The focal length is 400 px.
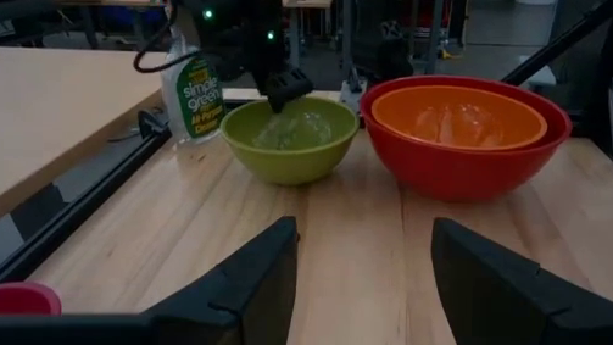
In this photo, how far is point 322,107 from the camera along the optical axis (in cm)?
60.2

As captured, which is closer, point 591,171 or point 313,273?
point 313,273

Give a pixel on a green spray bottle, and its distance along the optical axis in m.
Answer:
(195,95), 0.638 m

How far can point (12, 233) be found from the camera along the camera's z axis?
1.622 feet

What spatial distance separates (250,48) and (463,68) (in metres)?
2.997

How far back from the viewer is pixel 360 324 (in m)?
0.352

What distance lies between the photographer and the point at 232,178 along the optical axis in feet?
1.887

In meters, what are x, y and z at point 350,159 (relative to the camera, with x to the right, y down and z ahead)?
(0.069, -0.021, 0.609)

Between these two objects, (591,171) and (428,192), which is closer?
(428,192)

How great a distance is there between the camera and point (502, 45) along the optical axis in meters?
3.609

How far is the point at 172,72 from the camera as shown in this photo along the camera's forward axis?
2.001ft

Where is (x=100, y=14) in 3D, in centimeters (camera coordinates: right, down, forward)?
(-164.0, -126.8, 326.0)

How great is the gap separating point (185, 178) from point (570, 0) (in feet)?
5.522

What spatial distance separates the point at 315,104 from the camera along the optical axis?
60.7 centimetres

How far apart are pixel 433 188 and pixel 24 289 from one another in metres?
0.415

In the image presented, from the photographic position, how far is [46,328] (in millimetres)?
36

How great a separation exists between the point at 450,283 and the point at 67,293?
422 millimetres

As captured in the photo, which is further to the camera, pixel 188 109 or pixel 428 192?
pixel 188 109
